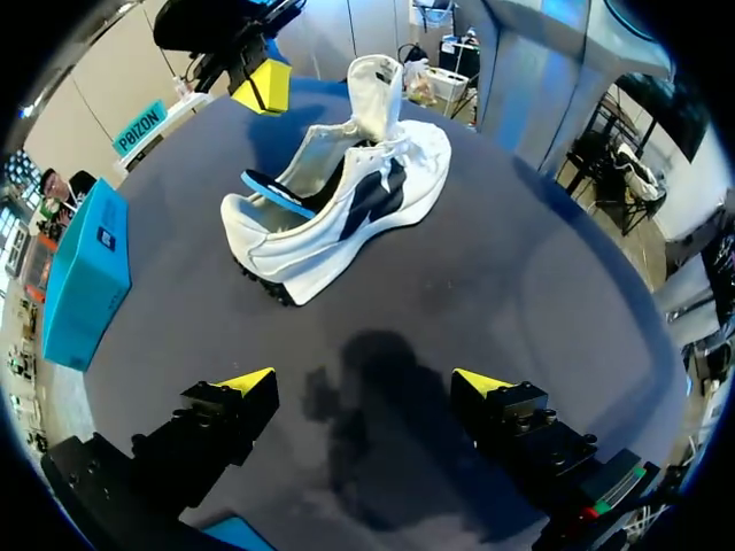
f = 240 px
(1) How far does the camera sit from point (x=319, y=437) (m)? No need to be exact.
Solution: 0.19 meters
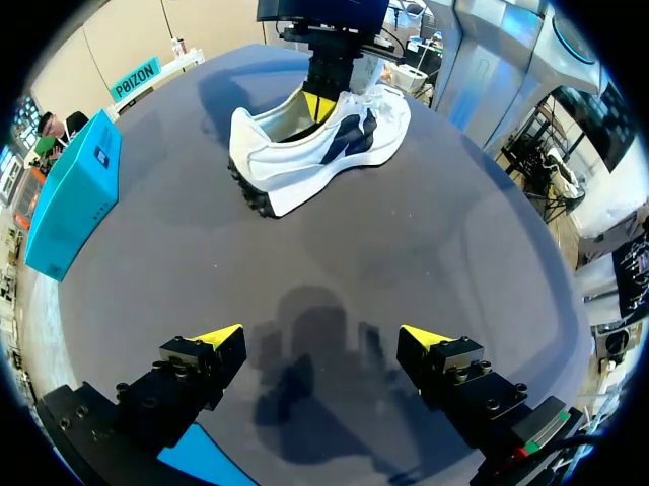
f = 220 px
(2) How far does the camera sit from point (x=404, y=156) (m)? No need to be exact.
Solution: 0.29 meters
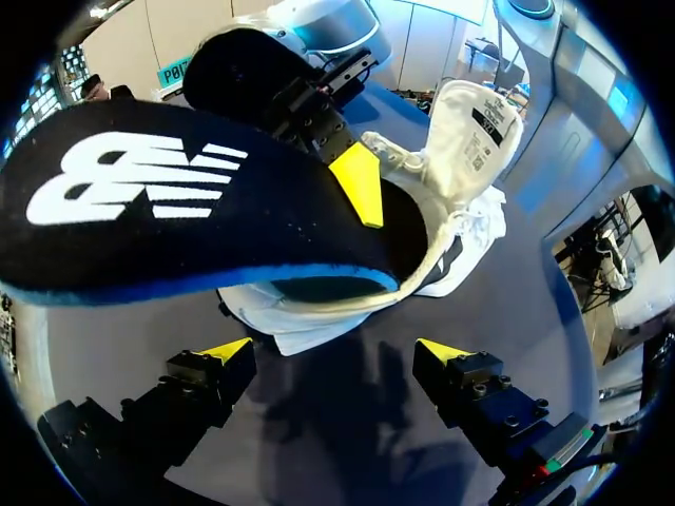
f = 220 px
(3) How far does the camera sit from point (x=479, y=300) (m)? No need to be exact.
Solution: 0.20 meters
